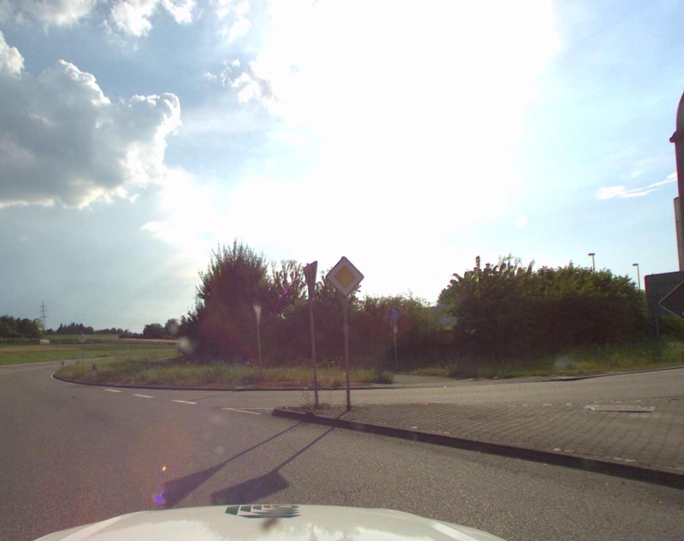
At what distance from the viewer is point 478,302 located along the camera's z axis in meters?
24.9

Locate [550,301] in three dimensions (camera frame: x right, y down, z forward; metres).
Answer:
(11.16, 1.88, 27.51)

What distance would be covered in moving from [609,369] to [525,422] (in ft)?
39.6

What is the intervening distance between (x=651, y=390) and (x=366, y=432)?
27.3 ft

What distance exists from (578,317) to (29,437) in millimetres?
29523

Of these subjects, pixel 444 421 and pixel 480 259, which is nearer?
pixel 444 421

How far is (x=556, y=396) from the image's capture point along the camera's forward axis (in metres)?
11.4

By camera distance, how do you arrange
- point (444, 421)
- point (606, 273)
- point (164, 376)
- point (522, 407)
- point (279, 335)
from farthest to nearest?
1. point (606, 273)
2. point (279, 335)
3. point (164, 376)
4. point (522, 407)
5. point (444, 421)

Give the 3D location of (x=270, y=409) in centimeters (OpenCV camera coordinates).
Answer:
(-170, 319, 1006)

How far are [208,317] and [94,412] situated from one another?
74.5 ft

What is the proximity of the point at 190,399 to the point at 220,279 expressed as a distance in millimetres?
22624

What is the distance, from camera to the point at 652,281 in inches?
1240

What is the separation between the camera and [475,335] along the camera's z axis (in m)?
25.5

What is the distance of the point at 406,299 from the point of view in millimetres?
27941

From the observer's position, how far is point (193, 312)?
34.2 meters

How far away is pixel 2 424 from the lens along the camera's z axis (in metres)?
8.64

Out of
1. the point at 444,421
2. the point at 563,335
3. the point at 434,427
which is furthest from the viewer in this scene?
the point at 563,335

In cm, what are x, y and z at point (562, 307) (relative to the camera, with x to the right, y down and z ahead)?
(1182, 224, 2758)

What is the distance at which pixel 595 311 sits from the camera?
29.2 meters

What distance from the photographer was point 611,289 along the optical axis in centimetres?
2965

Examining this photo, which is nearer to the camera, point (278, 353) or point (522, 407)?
point (522, 407)

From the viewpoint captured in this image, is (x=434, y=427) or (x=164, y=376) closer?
(x=434, y=427)

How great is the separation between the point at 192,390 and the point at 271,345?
11.8 metres
